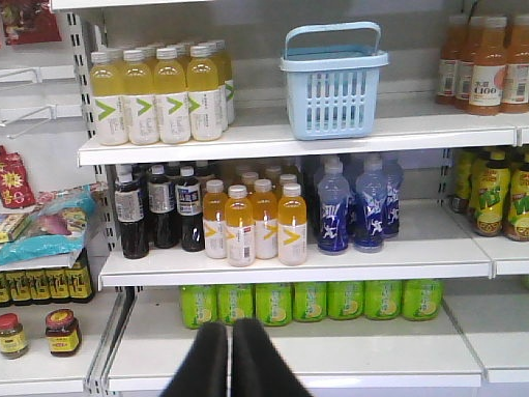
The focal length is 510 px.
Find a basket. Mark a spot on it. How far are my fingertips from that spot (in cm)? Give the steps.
Where the fingertips would meet: at (227, 357), depth ≈ 12.0 cm
Basket: at (331, 81), depth ≈ 96.8 cm
Forward = object depth - fingertip depth = 96.8 - 12.0 = 84.8 cm
Right of the fingertips ≈ 19.9 cm
Down from the fingertips ≈ -31.1 cm
Total distance = √(forward² + right² + down²) = √(84.8² + 19.9² + (-31.1)²) = 92.5 cm
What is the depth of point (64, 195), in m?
1.42
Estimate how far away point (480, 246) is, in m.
1.22
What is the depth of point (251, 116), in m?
1.22
